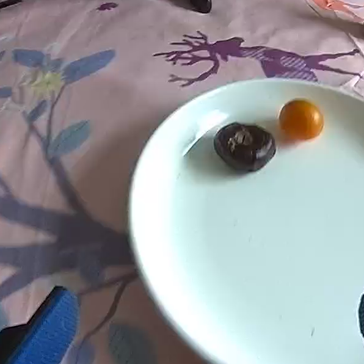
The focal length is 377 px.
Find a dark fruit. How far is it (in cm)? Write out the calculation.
Position in the image: (244, 145)
Edges: (225, 126), (264, 165)
Size in pixels = √((264 - 225)² + (165 - 126)²) = 55 px
Real size ≈ 4.2 cm
Depth = focal length · real size / size in pixels = 377 · 4.2 / 55 = 28.8 cm
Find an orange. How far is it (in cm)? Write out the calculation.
Position in the image: (301, 120)
Edges: (300, 99), (300, 142)
Size in pixels = 142 - 99 = 43 px
Real size ≈ 3.5 cm
Depth = focal length · real size / size in pixels = 377 · 3.5 / 43 = 30.7 cm
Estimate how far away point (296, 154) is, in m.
0.298
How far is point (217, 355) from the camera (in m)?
0.171
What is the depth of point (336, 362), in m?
0.198
